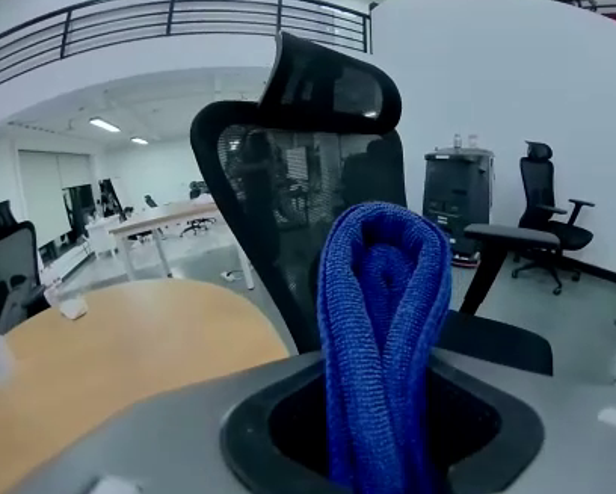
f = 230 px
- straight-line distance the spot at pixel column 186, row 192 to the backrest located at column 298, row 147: 6.663m
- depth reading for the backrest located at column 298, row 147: 0.417m
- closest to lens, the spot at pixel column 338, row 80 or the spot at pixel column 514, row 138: the spot at pixel column 338, row 80
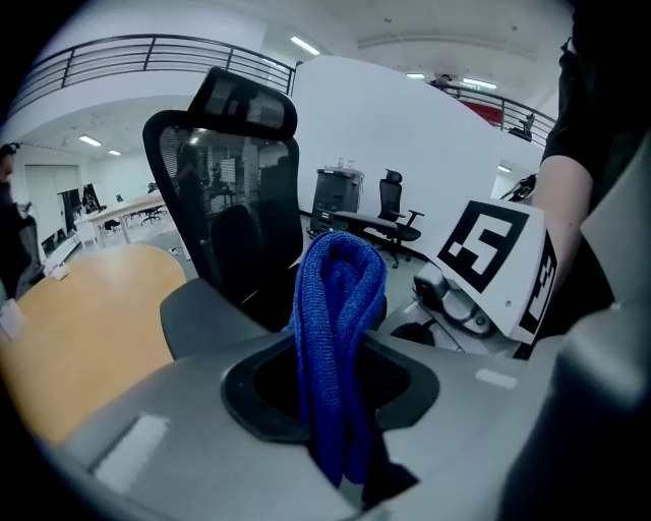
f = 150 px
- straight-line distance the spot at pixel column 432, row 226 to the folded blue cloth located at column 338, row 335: 2.446m
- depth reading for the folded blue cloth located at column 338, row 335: 0.075m
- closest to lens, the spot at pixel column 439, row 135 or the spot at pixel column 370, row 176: the spot at pixel column 439, row 135
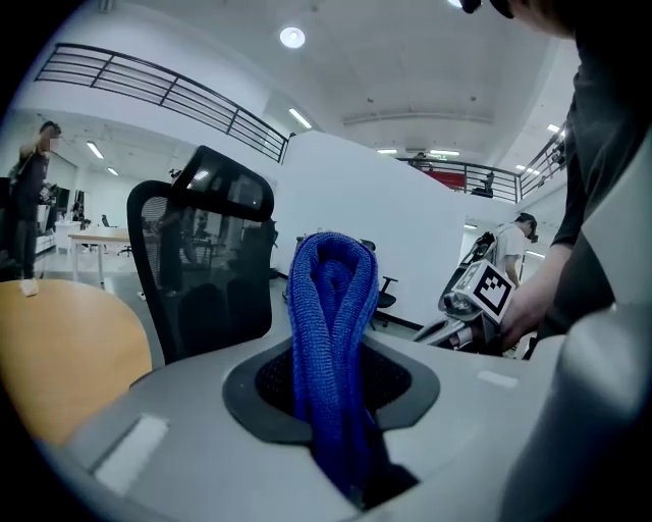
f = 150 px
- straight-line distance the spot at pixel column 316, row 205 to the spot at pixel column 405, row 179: 1.699m
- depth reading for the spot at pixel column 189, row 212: 0.324m
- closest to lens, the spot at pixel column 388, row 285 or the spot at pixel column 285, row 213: the spot at pixel column 388, row 285
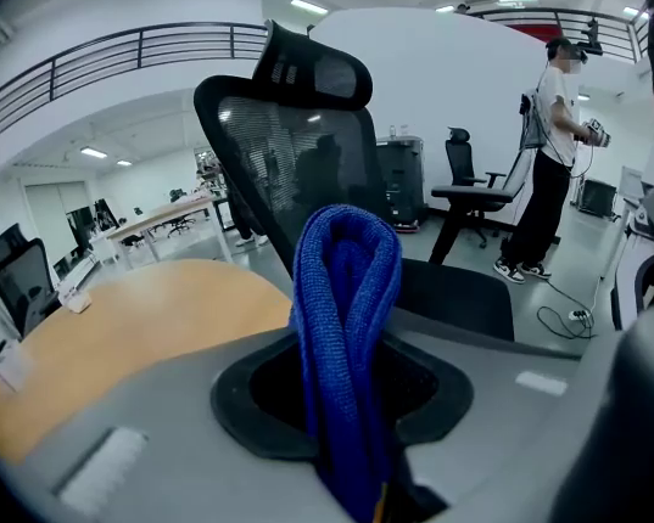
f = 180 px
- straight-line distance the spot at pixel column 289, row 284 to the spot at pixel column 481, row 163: 2.447m
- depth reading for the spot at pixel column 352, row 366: 0.078m
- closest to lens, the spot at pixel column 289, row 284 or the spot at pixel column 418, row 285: the spot at pixel column 418, row 285
